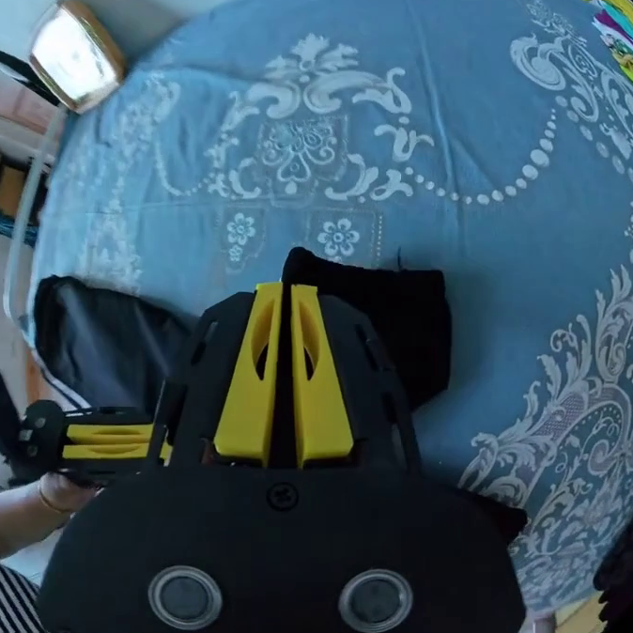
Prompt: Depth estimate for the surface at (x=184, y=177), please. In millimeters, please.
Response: around 307 millimeters

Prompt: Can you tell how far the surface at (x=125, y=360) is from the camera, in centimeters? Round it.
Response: around 30 centimeters

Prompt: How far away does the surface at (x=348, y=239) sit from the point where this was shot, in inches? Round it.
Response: around 9 inches

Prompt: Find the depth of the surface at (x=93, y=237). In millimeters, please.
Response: around 410 millimeters

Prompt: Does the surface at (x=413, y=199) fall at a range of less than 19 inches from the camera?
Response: yep

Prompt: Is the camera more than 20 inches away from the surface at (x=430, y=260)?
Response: nope

